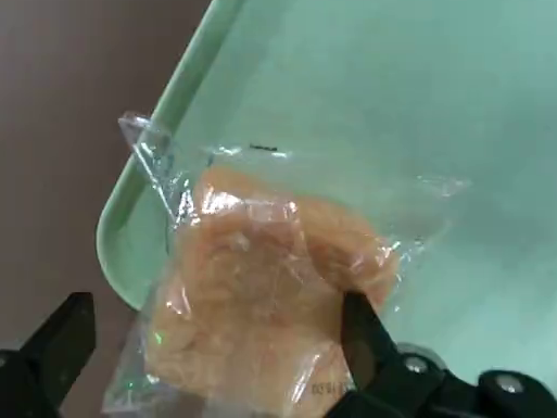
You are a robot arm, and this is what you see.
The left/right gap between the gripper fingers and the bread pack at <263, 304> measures 1.5 centimeters right.
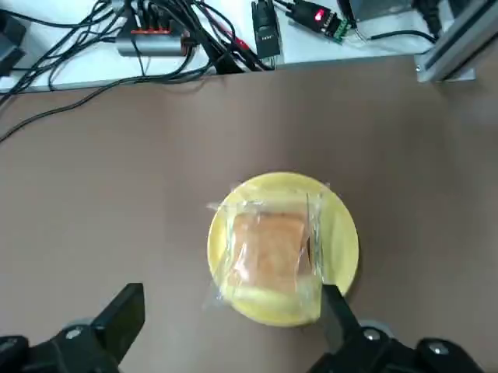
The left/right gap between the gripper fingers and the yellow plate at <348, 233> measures 12.6 centimeters right.
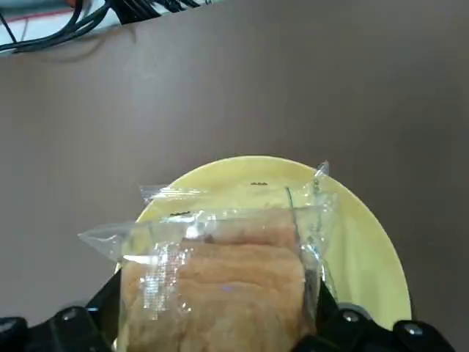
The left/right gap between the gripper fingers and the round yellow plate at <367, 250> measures 9.2 centimeters right.
